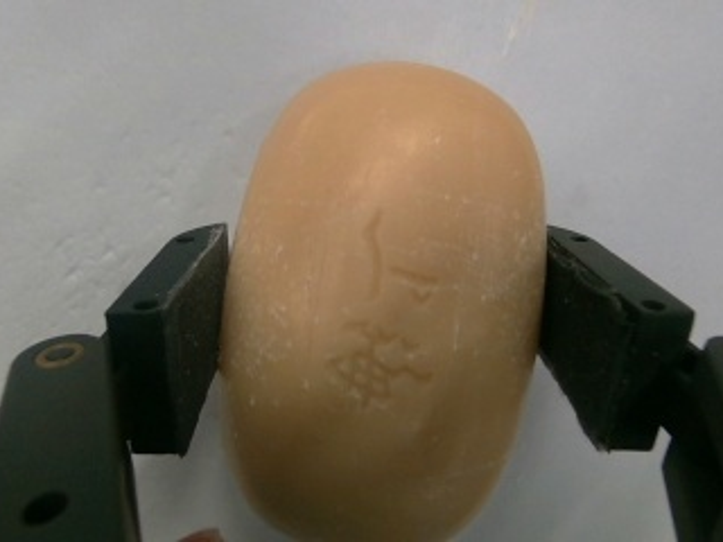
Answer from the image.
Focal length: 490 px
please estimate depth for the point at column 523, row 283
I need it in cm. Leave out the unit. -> 8.6
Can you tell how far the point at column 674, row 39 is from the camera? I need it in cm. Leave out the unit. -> 12.2
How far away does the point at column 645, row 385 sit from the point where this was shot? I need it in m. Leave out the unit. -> 0.074
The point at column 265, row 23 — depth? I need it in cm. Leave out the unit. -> 11.5
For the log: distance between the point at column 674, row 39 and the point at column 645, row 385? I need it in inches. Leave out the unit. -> 3.7
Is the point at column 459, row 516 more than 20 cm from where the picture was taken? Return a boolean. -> false
